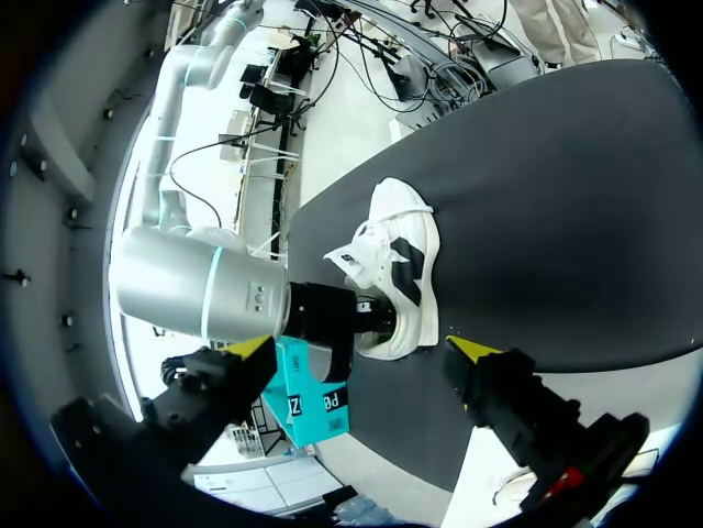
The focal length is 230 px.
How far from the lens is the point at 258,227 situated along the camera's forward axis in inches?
127.83

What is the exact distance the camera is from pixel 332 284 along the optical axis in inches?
23.57

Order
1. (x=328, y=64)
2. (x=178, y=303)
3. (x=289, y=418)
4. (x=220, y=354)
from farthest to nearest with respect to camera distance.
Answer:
1. (x=328, y=64)
2. (x=289, y=418)
3. (x=178, y=303)
4. (x=220, y=354)

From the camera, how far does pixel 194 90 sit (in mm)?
2556

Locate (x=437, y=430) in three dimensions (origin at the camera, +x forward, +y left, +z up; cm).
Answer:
(30.4, -14.2, -30.1)

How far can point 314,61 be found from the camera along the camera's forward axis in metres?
3.029

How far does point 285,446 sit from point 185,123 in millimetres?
5494

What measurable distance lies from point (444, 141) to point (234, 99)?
448.5 cm

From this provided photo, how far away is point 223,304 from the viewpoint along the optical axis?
0.177 m

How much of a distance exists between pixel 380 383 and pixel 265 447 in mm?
3774

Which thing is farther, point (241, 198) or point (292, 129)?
point (292, 129)

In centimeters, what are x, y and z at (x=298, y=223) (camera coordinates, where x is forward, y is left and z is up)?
(81.9, 21.3, 12.6)

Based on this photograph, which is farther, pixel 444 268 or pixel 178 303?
pixel 444 268

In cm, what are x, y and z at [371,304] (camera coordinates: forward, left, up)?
(27.2, -1.8, -5.4)

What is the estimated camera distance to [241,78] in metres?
2.595

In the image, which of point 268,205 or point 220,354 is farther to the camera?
point 268,205

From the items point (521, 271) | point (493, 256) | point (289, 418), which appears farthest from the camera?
point (289, 418)

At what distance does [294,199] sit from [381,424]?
9.618ft

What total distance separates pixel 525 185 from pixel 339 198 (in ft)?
1.468

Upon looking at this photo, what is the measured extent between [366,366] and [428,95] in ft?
3.807

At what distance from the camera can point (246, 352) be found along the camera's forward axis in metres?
0.076

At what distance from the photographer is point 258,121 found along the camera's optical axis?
9.174 feet

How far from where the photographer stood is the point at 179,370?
179.5 cm
